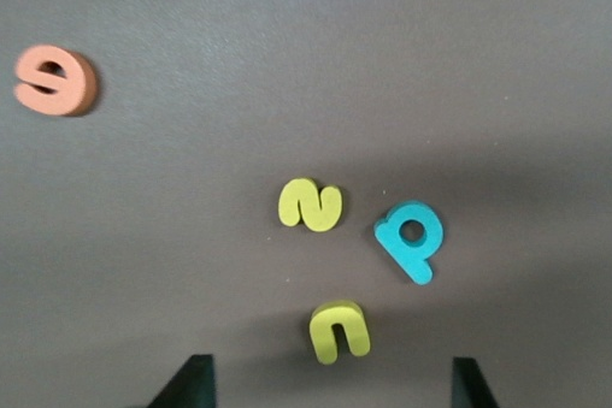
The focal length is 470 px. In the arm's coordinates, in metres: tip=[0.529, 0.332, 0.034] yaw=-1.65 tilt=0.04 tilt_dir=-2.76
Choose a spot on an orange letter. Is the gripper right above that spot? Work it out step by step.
Orange letter: at (53, 94)
Where the gripper would land: (340, 333)
Gap right in the image ≈ -0.109 m
Gap up in the image ≈ 0.100 m
Image right, in the arm's axes = (cos(yaw), sin(yaw)) = (cos(-1.65), sin(-1.65)) = (-0.079, -0.997)
Image up, in the arm's axes = (-sin(yaw), cos(yaw)) = (0.997, -0.079)
Move = gap right · image right + gap up · image up = -0.109 · (-0.079, -0.997) + 0.100 · (0.997, -0.079) = (0.108, 0.101) m
Goal = tip + move = (0.529, 0.332) + (0.108, 0.101) = (0.637, 0.433) m
Distance to move = √(0.108² + 0.101²) = 0.148 m
Lined up (within 0.02 m)? 0.148 ≥ 0.02, so no
